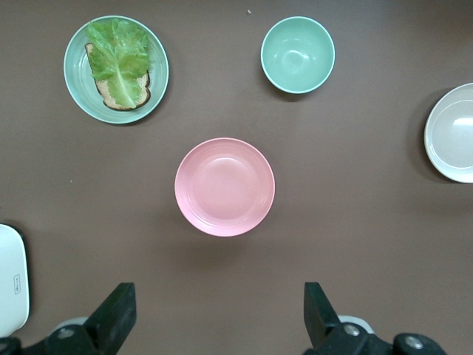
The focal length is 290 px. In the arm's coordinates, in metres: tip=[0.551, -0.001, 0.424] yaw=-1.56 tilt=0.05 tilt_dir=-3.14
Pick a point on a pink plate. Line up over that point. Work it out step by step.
Pink plate: at (225, 187)
Spot straight below the gripper: (234, 182)
Gap right in the image: about -0.017 m
Gap up in the image: about -0.010 m
Image right, in the arm's axes = (cos(yaw), sin(yaw)) = (cos(-1.56), sin(-1.56)) = (0.011, -1.000)
Image up, in the arm's axes = (-sin(yaw), cos(yaw)) = (1.000, 0.011)
Move = gap right * image right + gap up * image up = -0.017 * (0.011, -1.000) + (-0.010) * (1.000, 0.011) = (-0.010, 0.017) m
Target = tip + move = (0.551, -0.001) + (-0.010, 0.017) = (0.541, 0.016) m
Distance to move = sqrt((-0.010)^2 + 0.017^2) = 0.01972 m
Lined up already (within 0.02 m)? 0.01972 < 0.02, so yes
